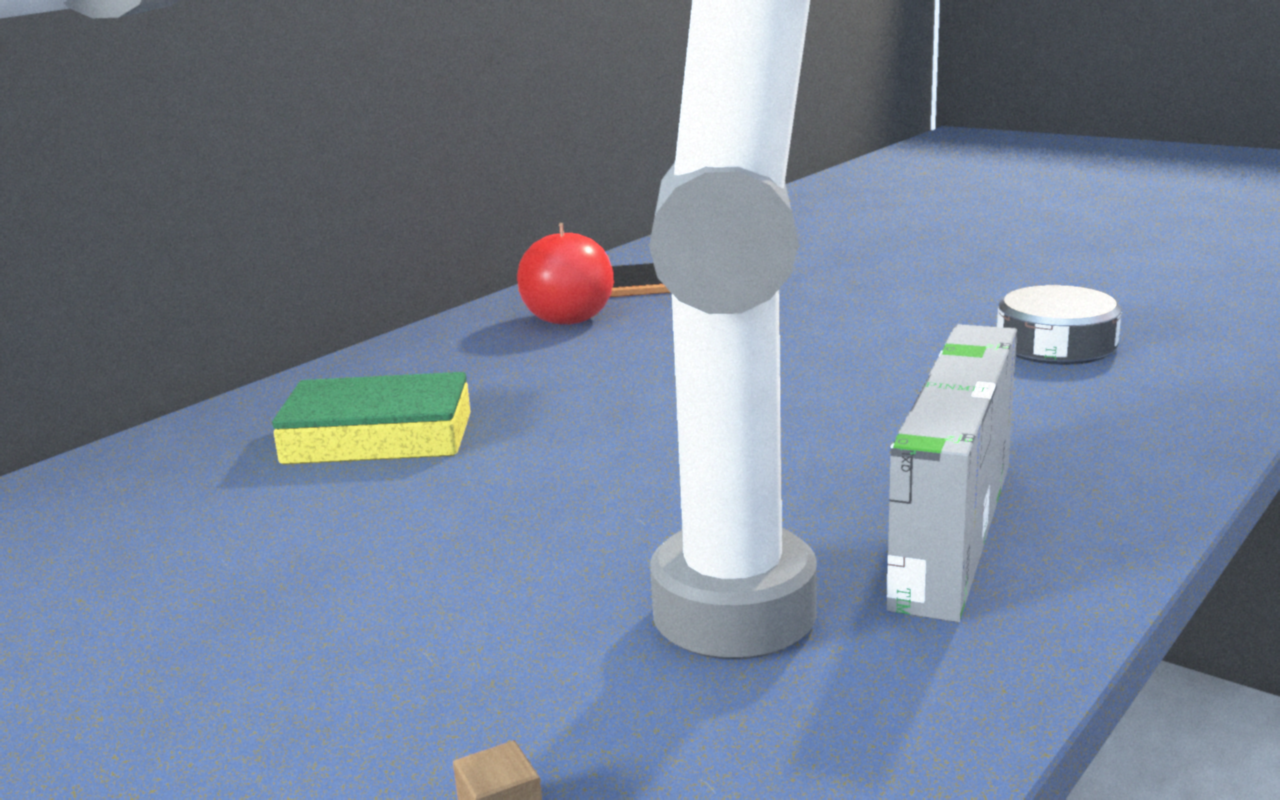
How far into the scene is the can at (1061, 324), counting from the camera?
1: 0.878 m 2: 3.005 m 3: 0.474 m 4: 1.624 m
1
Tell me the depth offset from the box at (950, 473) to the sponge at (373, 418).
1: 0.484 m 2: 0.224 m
2
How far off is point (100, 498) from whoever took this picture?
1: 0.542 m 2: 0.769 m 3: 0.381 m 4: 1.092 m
2
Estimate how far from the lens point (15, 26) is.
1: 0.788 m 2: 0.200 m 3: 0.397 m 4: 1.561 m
1
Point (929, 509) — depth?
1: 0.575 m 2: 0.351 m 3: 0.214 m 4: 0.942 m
1
